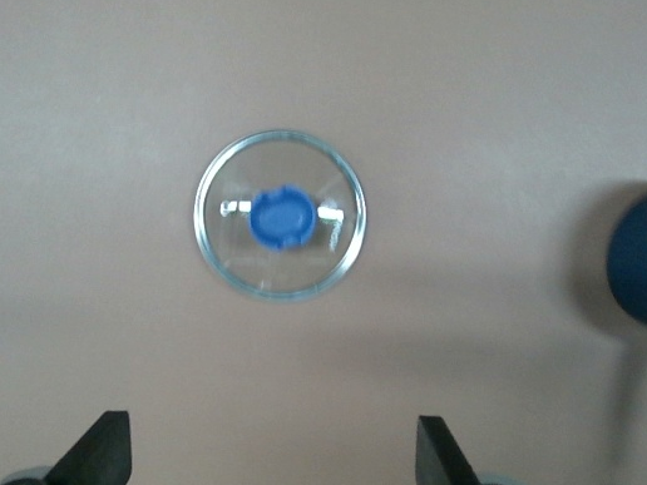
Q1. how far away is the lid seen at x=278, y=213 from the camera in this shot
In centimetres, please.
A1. The camera is 44.3 cm from the lid seen at x=278, y=213.

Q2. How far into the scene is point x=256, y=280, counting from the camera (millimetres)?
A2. Estimated at 503 mm.

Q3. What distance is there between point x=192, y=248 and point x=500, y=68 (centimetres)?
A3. It comes to 36.6 cm.

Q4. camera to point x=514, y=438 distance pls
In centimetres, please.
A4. 54.3 cm or so.

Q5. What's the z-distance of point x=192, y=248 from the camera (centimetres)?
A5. 49.4 cm.

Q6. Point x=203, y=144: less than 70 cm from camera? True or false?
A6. true

